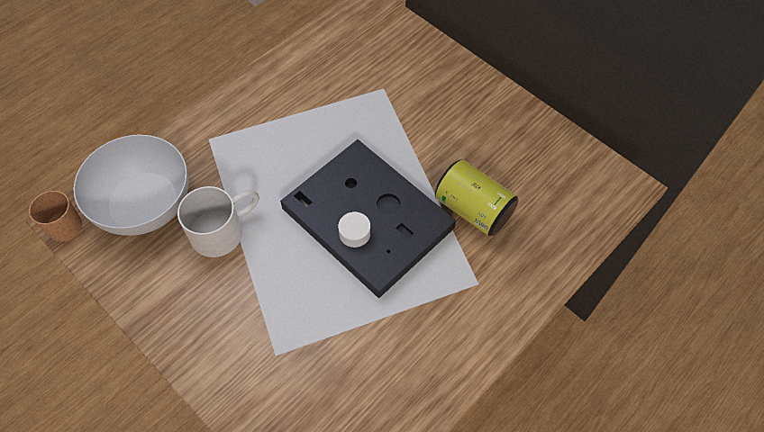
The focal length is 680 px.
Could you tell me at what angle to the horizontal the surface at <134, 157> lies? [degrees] 58
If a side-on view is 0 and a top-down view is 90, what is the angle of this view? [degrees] 60
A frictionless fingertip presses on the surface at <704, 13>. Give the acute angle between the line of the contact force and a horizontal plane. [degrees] 0
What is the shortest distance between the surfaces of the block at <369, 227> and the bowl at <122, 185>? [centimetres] 14.1
